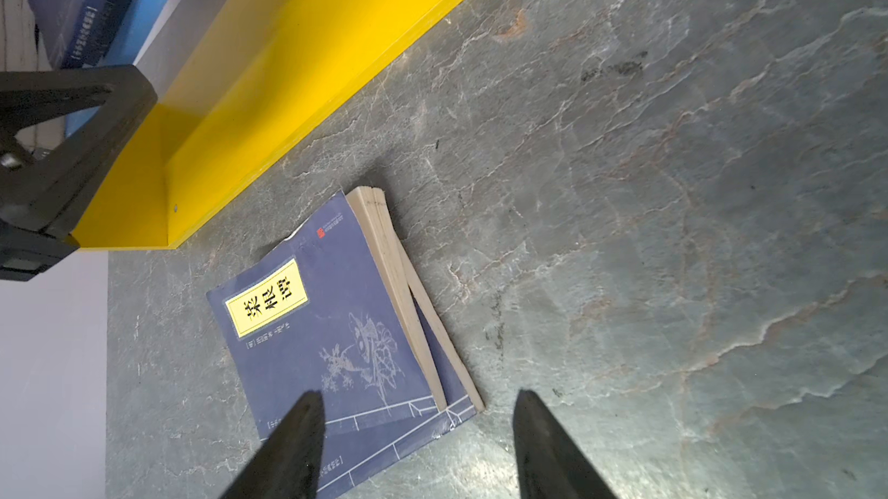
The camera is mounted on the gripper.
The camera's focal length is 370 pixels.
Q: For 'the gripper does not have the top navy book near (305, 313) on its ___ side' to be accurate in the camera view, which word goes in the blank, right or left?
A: right
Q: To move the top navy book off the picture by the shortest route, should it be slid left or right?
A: left
